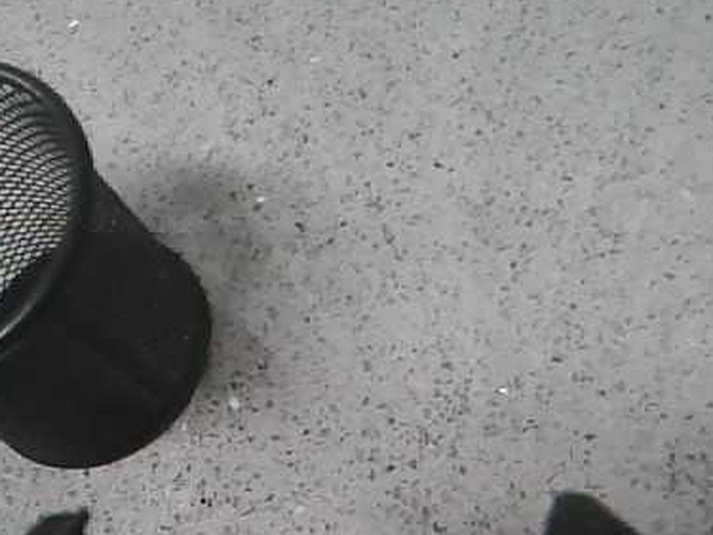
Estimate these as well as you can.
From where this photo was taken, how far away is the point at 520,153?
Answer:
Maybe 0.309 m.
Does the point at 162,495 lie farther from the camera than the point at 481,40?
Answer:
Nope
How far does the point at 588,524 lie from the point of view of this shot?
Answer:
Maybe 0.102 m.
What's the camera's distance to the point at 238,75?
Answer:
The point at 238,75 sits about 0.344 m away.
